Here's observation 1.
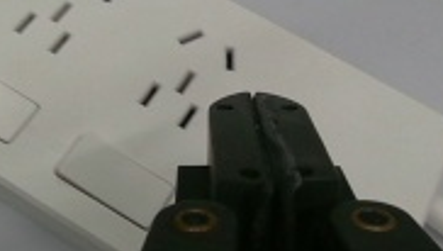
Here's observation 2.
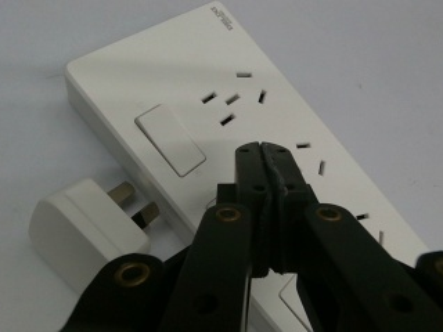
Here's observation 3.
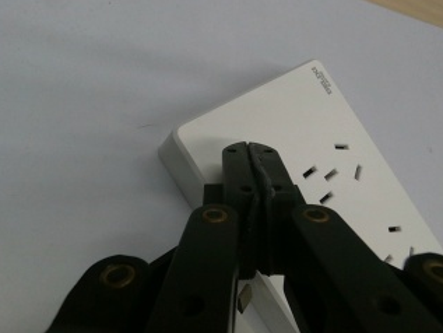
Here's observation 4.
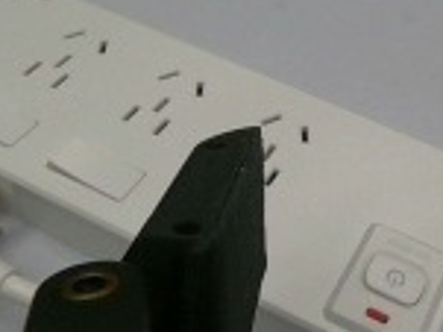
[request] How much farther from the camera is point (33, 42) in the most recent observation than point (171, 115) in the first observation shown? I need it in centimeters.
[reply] 11.4 centimetres
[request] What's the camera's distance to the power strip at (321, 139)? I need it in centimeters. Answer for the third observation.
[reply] approx. 13.2 centimetres
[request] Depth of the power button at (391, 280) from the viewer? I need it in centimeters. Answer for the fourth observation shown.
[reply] approx. 18.2 centimetres
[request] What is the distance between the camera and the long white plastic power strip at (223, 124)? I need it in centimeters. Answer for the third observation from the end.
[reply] approx. 13.0 centimetres
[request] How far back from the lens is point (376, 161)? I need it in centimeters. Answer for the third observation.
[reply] approx. 14.0 centimetres
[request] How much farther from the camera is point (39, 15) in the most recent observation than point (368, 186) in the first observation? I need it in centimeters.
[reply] 12.8 centimetres
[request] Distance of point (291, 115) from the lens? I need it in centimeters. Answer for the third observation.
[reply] approx. 13.0 centimetres
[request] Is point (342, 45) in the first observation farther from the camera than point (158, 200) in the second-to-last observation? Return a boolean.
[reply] true
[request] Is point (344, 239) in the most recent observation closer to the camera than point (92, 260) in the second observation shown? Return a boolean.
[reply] false
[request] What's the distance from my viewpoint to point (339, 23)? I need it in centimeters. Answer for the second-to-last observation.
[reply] approx. 19.5 centimetres
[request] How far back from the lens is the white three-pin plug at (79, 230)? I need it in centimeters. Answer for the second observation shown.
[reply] approx. 9.0 centimetres
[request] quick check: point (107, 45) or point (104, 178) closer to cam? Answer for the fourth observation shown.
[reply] point (104, 178)
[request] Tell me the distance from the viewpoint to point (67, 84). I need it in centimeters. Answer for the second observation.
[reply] approx. 12.5 centimetres
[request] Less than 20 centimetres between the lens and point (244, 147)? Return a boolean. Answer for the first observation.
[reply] true
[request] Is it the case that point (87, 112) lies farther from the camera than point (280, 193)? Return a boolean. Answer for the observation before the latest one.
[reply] true
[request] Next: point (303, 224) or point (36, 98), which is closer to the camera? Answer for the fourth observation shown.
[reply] point (303, 224)
